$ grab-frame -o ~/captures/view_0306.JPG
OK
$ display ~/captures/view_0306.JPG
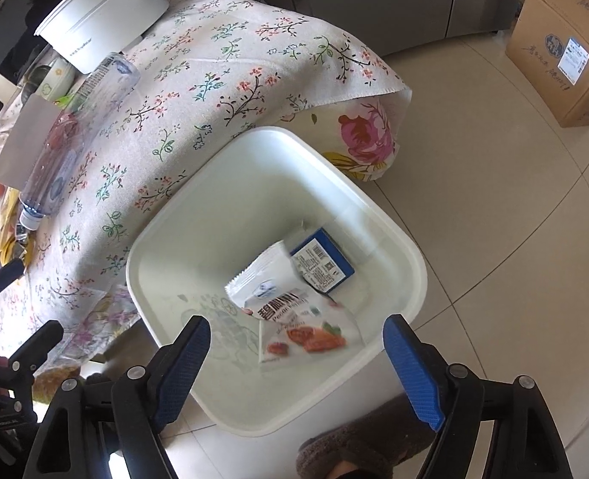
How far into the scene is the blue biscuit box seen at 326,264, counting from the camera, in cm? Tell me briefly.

Depth: 42.1 centimetres.

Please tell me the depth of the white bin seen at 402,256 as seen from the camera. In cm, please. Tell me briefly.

Approximately 19.0 centimetres.

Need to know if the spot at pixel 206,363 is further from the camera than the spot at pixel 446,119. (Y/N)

N.

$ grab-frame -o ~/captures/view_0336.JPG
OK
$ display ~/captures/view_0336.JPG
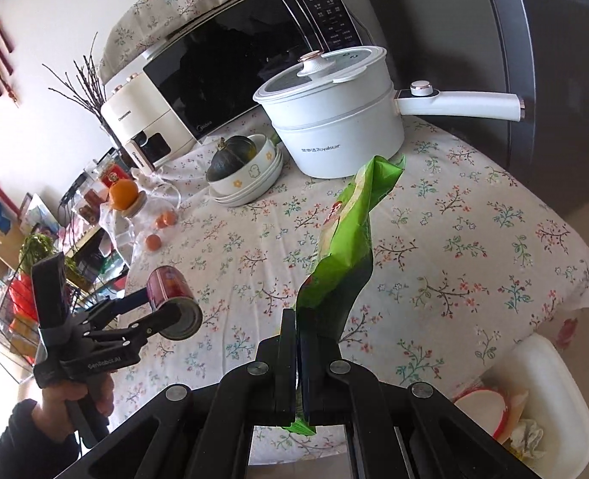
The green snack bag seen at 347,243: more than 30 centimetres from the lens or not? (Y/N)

N.

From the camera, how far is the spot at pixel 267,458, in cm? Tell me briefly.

That's 21.4 centimetres.

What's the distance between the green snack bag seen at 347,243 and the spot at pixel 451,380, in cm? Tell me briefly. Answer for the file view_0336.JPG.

They're about 18.3 centimetres apart.

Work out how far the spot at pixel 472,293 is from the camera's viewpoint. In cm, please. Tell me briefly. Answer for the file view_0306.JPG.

Maybe 38.9 centimetres.

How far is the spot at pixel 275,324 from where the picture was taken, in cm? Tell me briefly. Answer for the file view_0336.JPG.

That's 31.3 centimetres.

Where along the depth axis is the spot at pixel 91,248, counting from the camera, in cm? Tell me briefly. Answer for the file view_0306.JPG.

It's about 19.4 centimetres away.

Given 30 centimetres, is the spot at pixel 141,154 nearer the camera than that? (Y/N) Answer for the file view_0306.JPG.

Y.

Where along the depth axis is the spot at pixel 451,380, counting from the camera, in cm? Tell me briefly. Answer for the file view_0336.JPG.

Roughly 18.2 centimetres.

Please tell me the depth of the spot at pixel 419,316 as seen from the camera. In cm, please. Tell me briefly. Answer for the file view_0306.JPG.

I'd say 40.3 centimetres.

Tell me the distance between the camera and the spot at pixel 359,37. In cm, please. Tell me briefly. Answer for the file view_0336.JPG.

It's 42.8 centimetres away.

